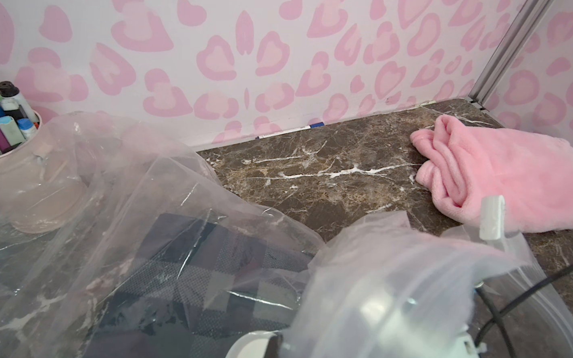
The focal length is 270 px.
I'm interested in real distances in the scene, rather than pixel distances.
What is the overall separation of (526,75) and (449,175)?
0.415 meters

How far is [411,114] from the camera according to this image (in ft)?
1.973

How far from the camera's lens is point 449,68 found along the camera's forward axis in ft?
2.059

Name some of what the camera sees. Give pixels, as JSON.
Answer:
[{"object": "blanket", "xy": [199, 257]}, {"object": "white slider", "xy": [493, 216]}]

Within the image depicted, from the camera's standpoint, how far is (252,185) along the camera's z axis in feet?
1.404

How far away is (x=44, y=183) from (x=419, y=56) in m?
0.656

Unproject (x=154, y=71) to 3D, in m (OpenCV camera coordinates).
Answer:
(-0.191, -0.144, 0.402)

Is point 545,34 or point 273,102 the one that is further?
point 545,34

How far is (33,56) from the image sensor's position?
0.340 meters

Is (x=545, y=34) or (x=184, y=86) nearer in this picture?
(x=184, y=86)

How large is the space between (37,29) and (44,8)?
25 millimetres

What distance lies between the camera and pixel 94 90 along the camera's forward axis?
0.388m

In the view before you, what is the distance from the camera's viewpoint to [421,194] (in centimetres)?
44.5

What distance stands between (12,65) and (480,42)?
81.4 centimetres

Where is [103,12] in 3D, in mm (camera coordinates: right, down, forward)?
(-223, -189, 341)

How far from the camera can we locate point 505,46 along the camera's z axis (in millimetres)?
631

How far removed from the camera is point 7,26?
315 millimetres

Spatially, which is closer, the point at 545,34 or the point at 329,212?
the point at 329,212
